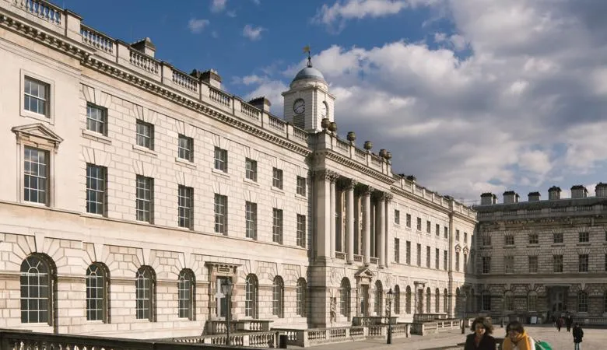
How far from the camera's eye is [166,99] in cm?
3212

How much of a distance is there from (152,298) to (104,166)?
6516 mm

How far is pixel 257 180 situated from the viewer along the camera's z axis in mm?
38969

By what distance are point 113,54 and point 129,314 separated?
445 inches

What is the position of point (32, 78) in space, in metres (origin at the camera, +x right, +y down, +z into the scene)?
(-9.87, -3.50, 24.08)

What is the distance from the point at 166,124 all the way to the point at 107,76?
14.3 feet

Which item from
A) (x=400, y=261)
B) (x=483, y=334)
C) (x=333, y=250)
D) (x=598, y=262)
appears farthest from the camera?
(x=598, y=262)

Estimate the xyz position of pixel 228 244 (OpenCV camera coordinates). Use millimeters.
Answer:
(-4078, 3783, 35938)

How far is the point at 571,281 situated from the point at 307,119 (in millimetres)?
43800

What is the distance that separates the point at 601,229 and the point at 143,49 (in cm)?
6328

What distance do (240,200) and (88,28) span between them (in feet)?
44.2

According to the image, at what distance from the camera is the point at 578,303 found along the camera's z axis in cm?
7750

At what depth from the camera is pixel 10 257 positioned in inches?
888

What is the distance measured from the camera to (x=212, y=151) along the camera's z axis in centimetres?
3512

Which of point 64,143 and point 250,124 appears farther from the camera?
point 250,124

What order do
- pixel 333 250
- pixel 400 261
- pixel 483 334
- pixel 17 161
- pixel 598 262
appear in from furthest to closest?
pixel 598 262 → pixel 400 261 → pixel 333 250 → pixel 17 161 → pixel 483 334

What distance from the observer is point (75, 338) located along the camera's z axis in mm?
14094

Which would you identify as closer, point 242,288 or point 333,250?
point 242,288

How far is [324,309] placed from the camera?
43594 millimetres

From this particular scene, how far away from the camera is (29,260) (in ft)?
77.2

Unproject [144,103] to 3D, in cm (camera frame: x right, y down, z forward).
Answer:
(-740, -335, 3077)

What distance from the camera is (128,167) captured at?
29.2 meters

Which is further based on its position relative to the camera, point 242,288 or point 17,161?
point 242,288
